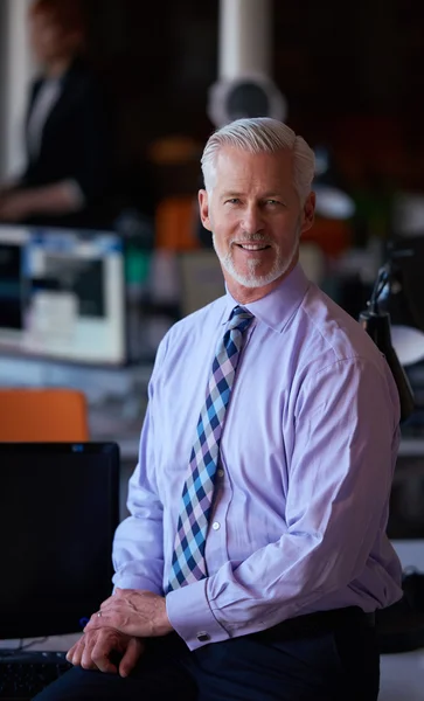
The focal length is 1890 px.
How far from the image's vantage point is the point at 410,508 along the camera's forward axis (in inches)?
185

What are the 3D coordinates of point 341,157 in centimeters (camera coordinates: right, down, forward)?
(96, -144, 1407)

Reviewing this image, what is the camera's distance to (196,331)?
320 centimetres

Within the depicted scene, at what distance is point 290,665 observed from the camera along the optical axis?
108 inches

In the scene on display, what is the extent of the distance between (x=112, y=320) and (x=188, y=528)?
2904 millimetres

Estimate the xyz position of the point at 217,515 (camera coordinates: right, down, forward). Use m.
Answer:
(0.01, 0.25, 2.87)

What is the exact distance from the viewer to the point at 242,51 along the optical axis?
10.1 metres

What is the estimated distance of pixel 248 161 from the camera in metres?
2.81

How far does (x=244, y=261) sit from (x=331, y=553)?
490 millimetres

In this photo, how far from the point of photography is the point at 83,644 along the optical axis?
2889mm

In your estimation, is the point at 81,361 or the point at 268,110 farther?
the point at 268,110

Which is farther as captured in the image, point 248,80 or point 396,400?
point 248,80

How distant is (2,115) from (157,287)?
21.7 feet

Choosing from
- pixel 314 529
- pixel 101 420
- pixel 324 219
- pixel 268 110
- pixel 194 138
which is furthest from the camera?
pixel 194 138

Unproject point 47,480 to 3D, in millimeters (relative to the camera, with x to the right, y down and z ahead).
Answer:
(-276, 218, 3173)

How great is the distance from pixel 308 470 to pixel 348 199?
620 cm

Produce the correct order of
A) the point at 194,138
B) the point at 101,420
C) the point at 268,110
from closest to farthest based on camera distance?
the point at 101,420 → the point at 268,110 → the point at 194,138

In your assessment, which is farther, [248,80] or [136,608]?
[248,80]

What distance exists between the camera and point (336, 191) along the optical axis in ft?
28.7

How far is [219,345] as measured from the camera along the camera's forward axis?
301 centimetres

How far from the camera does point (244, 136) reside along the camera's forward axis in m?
2.82

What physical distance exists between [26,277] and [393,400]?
3.29m

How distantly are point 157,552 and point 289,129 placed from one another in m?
0.75
